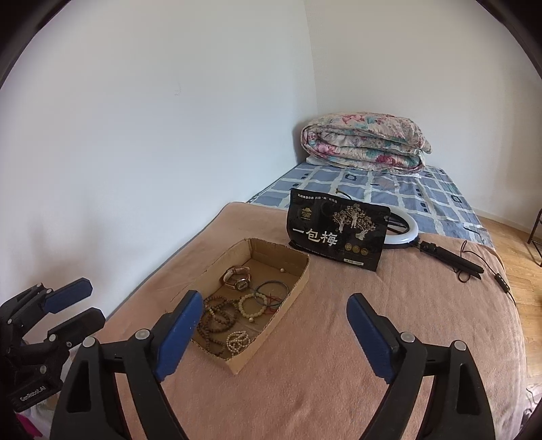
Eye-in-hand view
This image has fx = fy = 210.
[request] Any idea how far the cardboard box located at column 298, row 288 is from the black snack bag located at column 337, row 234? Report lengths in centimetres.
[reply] Just about 16.0 cm.
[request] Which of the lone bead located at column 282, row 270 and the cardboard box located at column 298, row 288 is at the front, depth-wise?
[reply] The cardboard box is the nearer one.
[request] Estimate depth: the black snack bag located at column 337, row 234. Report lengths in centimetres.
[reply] 45.5 cm.
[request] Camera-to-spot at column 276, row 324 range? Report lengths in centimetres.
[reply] Maybe 34.2 cm.
